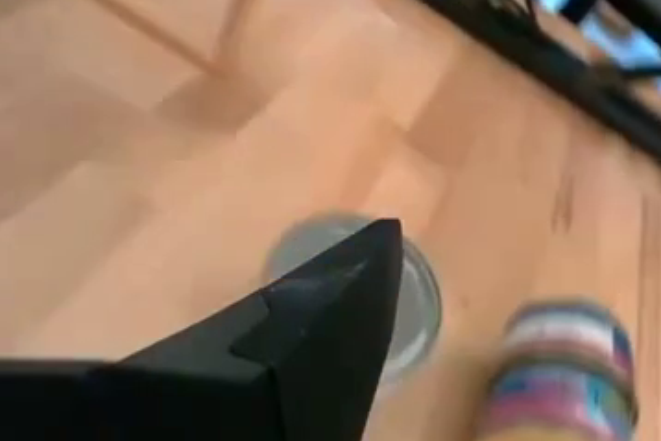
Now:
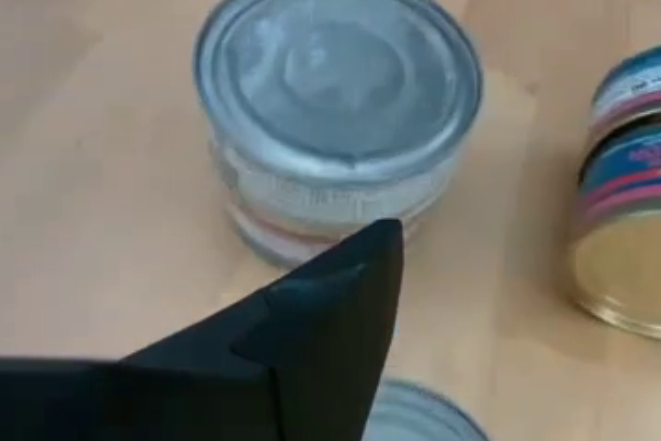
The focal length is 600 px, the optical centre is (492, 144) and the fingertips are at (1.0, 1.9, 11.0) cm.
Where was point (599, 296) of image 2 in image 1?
out of view
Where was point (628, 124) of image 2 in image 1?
[529, 360]
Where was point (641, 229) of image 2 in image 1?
out of view
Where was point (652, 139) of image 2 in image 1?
[542, 374]
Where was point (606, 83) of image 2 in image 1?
[519, 317]
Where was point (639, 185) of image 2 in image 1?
[528, 406]
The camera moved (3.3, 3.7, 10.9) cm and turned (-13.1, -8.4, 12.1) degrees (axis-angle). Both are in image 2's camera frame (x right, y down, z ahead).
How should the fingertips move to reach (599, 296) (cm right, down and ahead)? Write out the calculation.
Same point in image 1: out of view, so can't triangulate
Estimated depth ≈ 22.8 cm
Right of the camera = (x - centre x) × depth / focal length = (599 - 492) × 22.8 / 600 = 4.1 cm
Down from the camera = (y - centre y) × depth / focal length = (296 - 144) × 22.8 / 600 = 5.8 cm
From the fingertips = (right, down, depth) - fingertips = (4.1, 5.8, 22.8) - (1.0, 1.9, 11.0) = (3.1, 3.9, 11.8) cm
Between the fingers? no
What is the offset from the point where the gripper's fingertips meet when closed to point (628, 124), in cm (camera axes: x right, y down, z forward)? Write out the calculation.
Same point in image 1: (529, 360)
Lens distortion: small
Corrected for the turn = (529, 360) rotated by (13.1, 8.4, -12.1) degrees = (644, 197)
Shift in y = 197 - 124 = 73 px
Pixels from centre = 197 - 144 = 53 px
Depth = (focal length × move down - pixels from centre × move ahead) / shift = (600 × 3.7 - 53 × 10.9) / 73 = (2220 - 577.7) / 73 = 1642.3 / 73 = 22.5 cm
Right of the camera = (x - centre x) × depth / focal length = (628 - 492) × 22.5 / 600 = 5.1 cm
Down from the camera = (y - centre y) × depth / focal length = (124 - 144) × 22.5 / 600 = -0.8 cm
From the fingertips = (right, down, depth) - fingertips = (5.1, -0.8, 22.5) - (1.0, 1.9, 11.0) = (4.1, -2.7, 11.5) cm
Between the fingers? no
